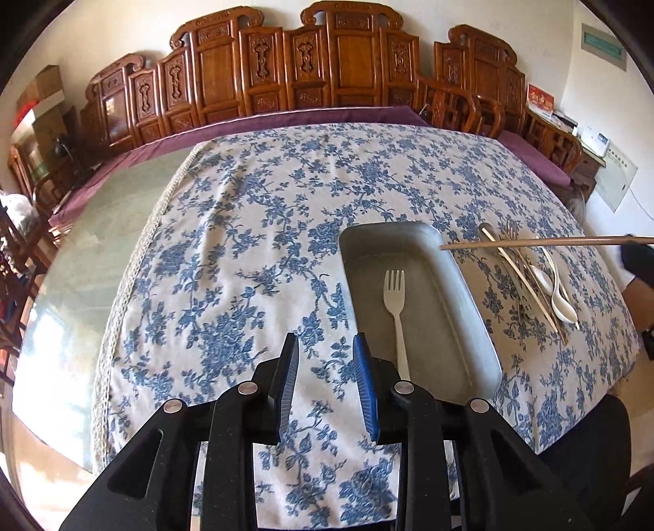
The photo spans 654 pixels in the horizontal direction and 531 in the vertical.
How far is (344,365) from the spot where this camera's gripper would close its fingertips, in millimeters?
120

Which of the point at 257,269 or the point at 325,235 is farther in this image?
the point at 325,235

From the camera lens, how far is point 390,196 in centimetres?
40.0

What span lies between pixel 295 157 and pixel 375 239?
0.312 meters

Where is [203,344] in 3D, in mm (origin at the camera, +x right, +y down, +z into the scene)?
(-137, 74, 250)

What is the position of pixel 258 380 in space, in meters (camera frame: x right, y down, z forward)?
(-0.026, 0.040, 0.089)

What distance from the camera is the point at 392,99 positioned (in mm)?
1057

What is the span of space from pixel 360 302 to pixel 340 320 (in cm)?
3.2

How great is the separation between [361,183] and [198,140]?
3.032 ft

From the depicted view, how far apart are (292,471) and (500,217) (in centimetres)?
50.0

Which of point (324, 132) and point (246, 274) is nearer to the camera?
point (246, 274)

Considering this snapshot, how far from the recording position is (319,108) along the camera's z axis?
42.52 inches

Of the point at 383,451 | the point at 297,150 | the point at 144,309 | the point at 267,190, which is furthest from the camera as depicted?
the point at 297,150

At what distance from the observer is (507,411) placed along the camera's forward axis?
192 millimetres

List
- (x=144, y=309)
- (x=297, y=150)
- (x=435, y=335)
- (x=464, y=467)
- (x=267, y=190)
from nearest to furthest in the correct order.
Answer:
(x=464, y=467)
(x=435, y=335)
(x=144, y=309)
(x=267, y=190)
(x=297, y=150)

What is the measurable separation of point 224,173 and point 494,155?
2.392ft

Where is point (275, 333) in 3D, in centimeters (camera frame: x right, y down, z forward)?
(-5.4, 5.9, 25.9)

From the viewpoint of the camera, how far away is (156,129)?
100.6 centimetres

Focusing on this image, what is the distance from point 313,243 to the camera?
336 millimetres

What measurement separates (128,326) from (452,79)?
1687 mm

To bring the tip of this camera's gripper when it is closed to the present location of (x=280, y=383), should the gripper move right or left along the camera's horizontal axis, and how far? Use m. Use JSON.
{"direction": "left", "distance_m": 0.017}

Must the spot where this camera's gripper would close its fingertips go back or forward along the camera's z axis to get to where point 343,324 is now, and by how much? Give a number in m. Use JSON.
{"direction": "forward", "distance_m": 0.134}

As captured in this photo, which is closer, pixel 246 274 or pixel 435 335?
pixel 435 335

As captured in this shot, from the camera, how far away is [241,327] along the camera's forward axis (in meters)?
0.264

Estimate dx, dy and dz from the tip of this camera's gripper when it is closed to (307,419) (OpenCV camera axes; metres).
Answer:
(-0.017, 0.095, 0.075)

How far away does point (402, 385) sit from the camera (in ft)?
0.266

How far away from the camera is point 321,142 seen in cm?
53.4
